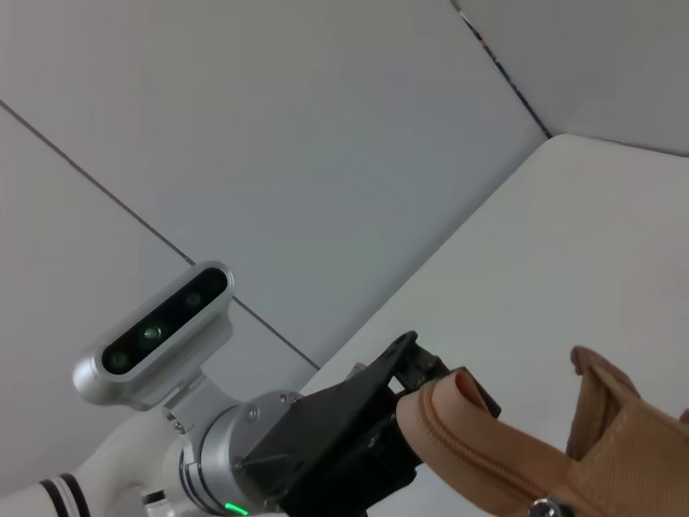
At what distance from the camera does the spot at (60,148) appear? Give it in cm. Leave out the unit.
Answer: 62.4
Range to the spot at (114,213)? Give it in cm. Leave out the unit.
Answer: 66.0
What distance separates the spot at (652,125) from the camera? Give it in cm. Leave out the unit.
Answer: 58.8
